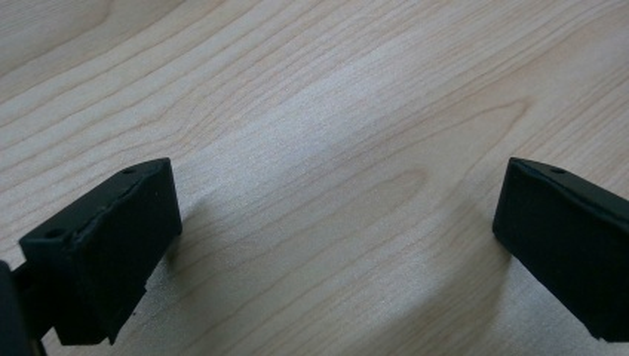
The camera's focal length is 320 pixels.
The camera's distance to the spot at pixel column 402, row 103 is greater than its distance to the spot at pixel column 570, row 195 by 5.0 centimeters.
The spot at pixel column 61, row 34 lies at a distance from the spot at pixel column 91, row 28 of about 1.1 centimeters.
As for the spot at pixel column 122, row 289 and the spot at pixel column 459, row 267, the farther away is the spot at pixel column 459, row 267.
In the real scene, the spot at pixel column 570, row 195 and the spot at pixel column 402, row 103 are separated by 6.2 centimeters, point to point.
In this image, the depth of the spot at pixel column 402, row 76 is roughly 11.9 centimeters.
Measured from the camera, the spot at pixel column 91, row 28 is 12.5 centimeters away.
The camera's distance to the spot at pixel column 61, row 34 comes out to 12.4 centimeters.
